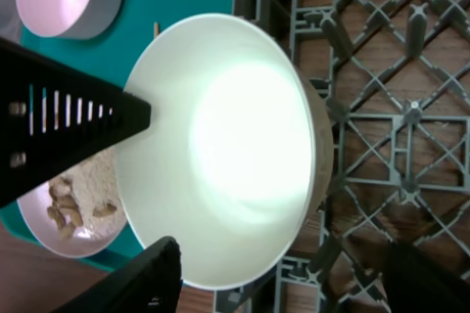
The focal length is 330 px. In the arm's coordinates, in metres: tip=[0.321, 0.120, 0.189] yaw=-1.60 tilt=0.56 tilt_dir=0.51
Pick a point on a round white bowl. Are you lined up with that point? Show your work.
Round white bowl: at (82, 247)
Going straight down, the gripper lands at: (352, 188)
Error right in the picture ≈ -0.294 m
Error up in the picture ≈ -0.077 m
Picture right, in the arm's axes = (cos(yaw), sin(yaw)) = (cos(-1.60), sin(-1.60)) = (-0.029, -1.000)
Picture up, in the arm's axes = (-sin(yaw), cos(yaw)) = (1.000, -0.029)
Move = error right · picture right + error up · picture up = -0.294 · (-0.029, -1.000) + (-0.077) · (1.000, -0.029) = (-0.068, 0.296) m
Goal = tip + move = (0.321, 0.120) + (-0.068, 0.296) = (0.253, 0.416) m
Distance to move = √((-0.068)² + 0.296²) = 0.304 m
Lined up (within 0.02 m)? 0.304 ≥ 0.02, so no
